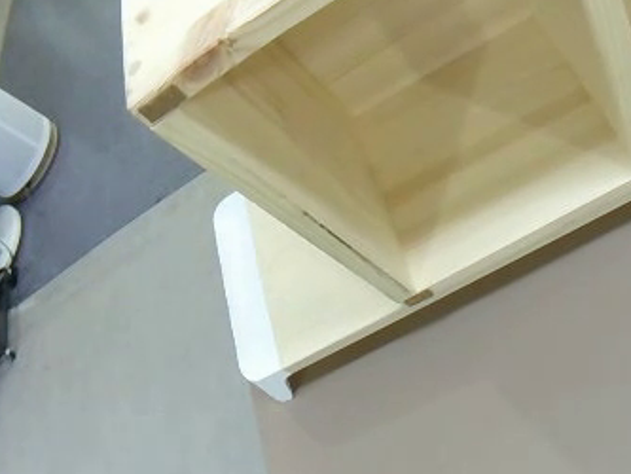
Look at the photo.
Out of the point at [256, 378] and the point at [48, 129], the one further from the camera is the point at [48, 129].
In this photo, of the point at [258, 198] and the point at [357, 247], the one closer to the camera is the point at [258, 198].
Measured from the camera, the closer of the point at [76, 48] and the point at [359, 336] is the point at [359, 336].
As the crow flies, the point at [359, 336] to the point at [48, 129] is 2.292 metres.
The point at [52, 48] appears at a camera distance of 2.876 metres.
